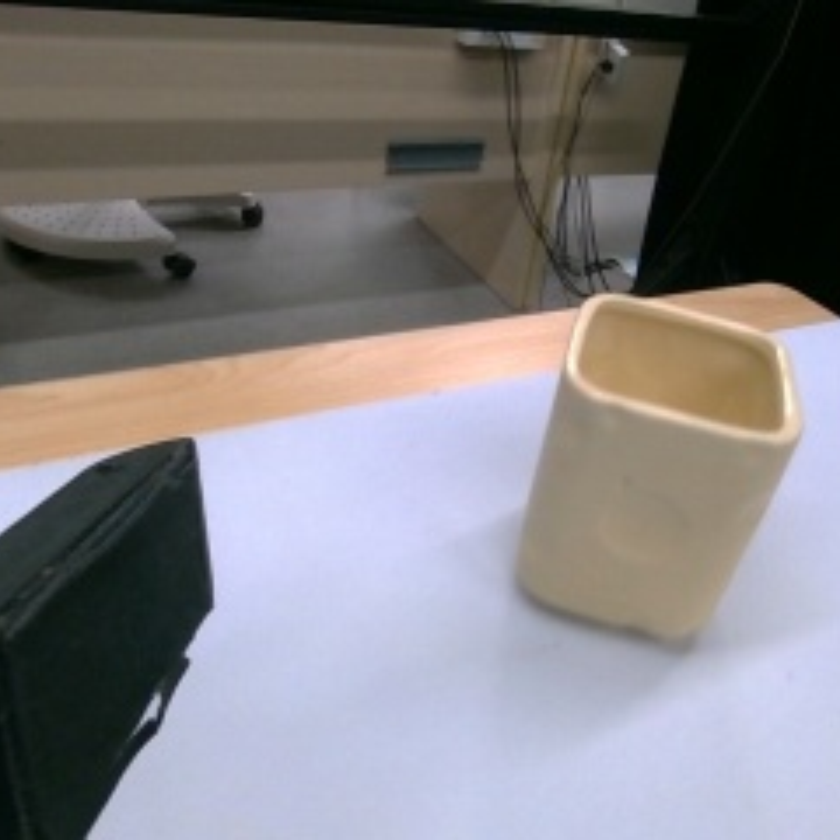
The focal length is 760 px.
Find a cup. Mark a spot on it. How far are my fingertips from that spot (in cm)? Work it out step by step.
Where the fingertips would meet: at (538, 470), depth: about 11.4 cm
Cup: at (656, 470), depth: about 25.4 cm
Forward = object depth - fingertip depth = 25.4 - 11.4 = 14.0 cm
Right of the fingertips: about 5.1 cm
Down from the fingertips: about 1.0 cm
Distance = sqrt(forward^2 + right^2 + down^2) = sqrt(14.0^2 + 5.1^2 + 1.0^2) = 14.9 cm
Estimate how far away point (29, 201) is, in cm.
121.2
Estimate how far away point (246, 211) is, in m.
1.956
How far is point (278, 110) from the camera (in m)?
1.301
